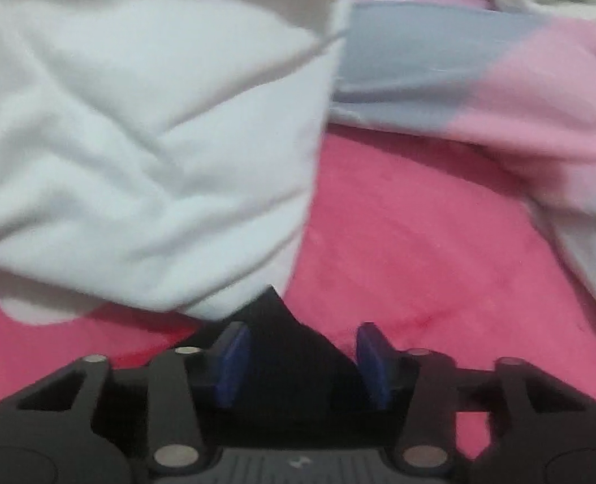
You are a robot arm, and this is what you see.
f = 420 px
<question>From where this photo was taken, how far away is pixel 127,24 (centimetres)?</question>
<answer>around 15.4 centimetres</answer>
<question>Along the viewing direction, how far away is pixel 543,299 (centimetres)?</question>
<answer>around 19.9 centimetres</answer>
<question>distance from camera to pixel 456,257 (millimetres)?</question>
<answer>around 218 millimetres</answer>
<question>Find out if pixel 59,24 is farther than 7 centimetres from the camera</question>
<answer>yes</answer>
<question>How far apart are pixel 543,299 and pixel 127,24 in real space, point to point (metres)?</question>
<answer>around 0.247 metres</answer>
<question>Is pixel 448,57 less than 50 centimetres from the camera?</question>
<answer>yes</answer>
